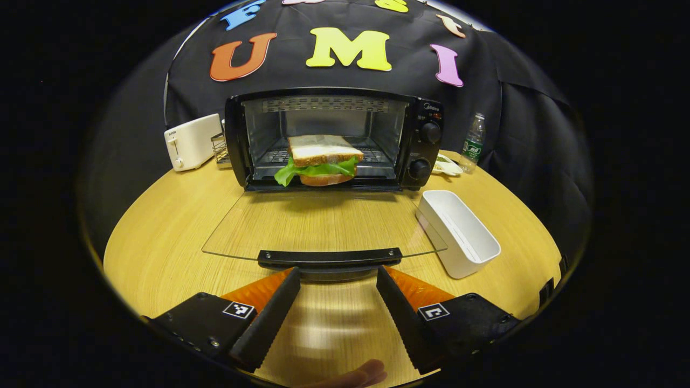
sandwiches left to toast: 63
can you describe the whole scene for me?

a black toaster oven sits open on a wooden table with a sandwich inside it. a white toaster is off to the left, and a white container and a plastic bottle are on the right. behind it all is a dark cloth with big colorful letters, and the gripper's fingers reach in from the bottom.

how far away is the point at (x=228, y=180) from the camera in this shot
Measure in m.

0.314

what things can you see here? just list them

toaster oven, sandwich, toaster, plastic bottle, white container, table, letters

Distance of the point at (x=487, y=228) relative to the point at (x=298, y=277), in m?

0.303

quick check: the point at (x=428, y=151) or the point at (x=298, y=277) closer to cam?

point at (x=298, y=277)

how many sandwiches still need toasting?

there are 63 sandwiches left to toast.

Roughly how far is the open oven at (x=426, y=145) from the sandwich at (x=320, y=159) in the actual scene, in m?

0.160

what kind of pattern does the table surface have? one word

woodgrain

